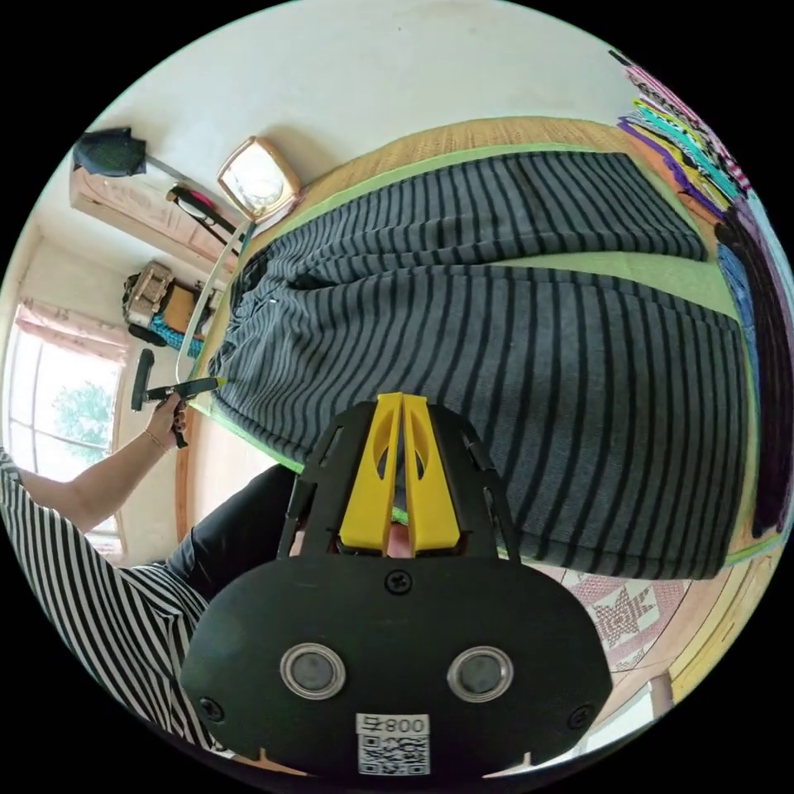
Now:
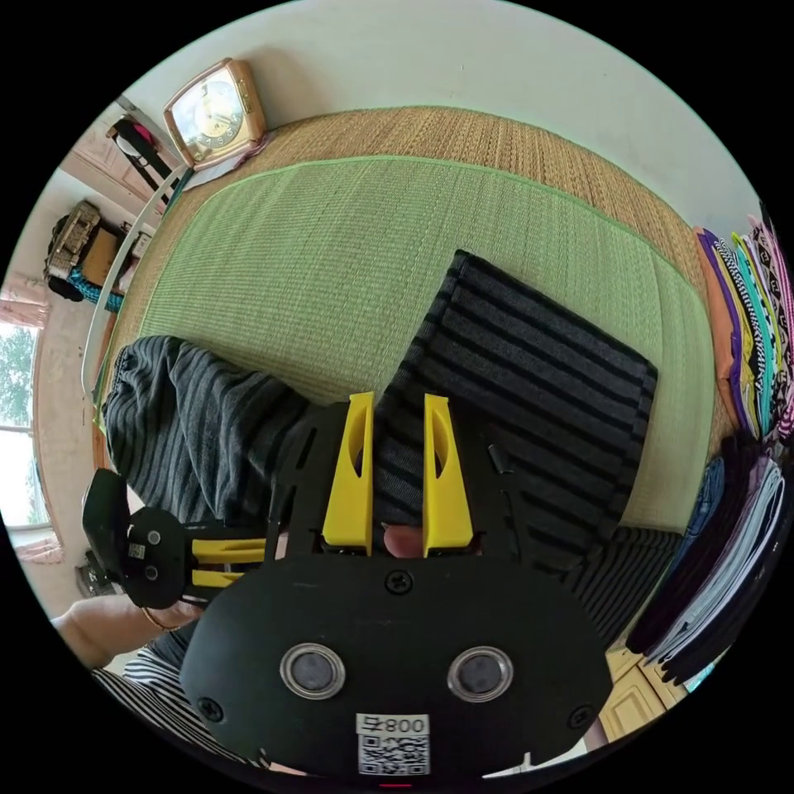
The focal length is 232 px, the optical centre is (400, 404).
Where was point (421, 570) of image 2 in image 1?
on the gripper
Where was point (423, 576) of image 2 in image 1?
on the gripper
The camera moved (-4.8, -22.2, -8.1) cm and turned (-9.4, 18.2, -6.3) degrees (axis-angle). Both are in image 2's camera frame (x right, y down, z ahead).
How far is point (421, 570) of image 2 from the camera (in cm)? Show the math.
Match in image 1: it moves with the camera, so can't triangulate
Depth ≈ 4.6 cm
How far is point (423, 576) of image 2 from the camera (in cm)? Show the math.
Match in image 1: it moves with the camera, so can't triangulate
Depth ≈ 4.5 cm
